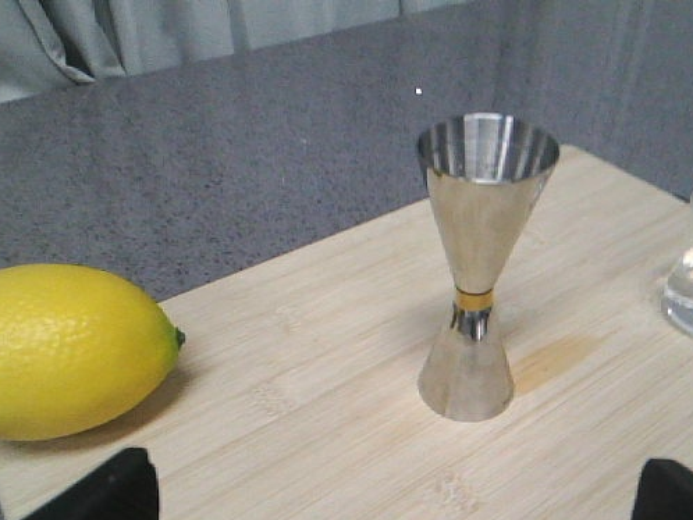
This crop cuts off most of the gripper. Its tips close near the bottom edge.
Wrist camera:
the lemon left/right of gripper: Left
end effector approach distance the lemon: 121 millimetres
